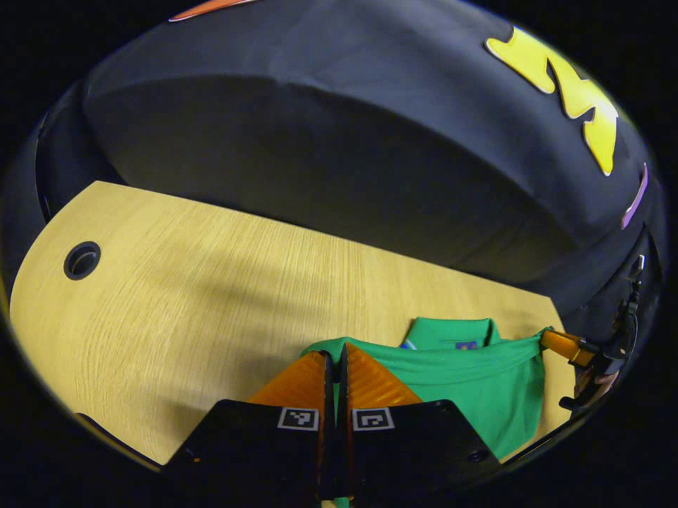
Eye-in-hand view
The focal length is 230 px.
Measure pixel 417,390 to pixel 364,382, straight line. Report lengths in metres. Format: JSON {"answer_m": 0.125}
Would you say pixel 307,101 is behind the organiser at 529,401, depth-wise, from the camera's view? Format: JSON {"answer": null}
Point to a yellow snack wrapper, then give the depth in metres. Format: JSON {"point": null, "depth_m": null}
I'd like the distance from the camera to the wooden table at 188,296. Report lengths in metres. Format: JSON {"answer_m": 0.170}
